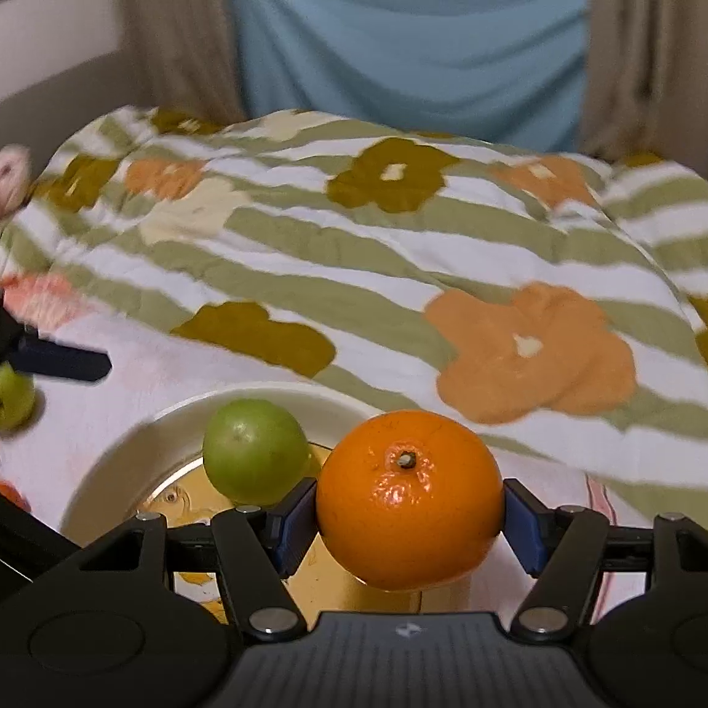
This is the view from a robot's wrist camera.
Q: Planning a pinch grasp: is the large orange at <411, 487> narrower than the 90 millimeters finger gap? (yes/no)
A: yes
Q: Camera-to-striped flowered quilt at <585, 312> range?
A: Looks like 590 millimeters.
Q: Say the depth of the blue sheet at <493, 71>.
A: Roughly 1099 millimeters from the viewpoint.
